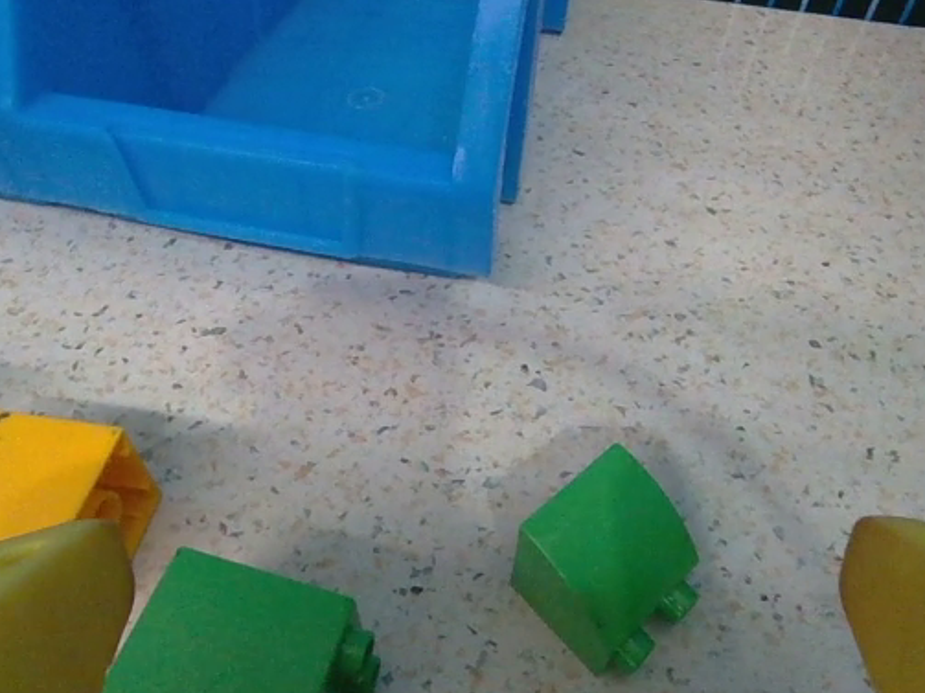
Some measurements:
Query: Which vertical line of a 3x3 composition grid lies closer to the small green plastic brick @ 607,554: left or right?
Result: right
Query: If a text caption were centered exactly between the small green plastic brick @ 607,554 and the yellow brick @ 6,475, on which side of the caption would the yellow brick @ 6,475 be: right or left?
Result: left
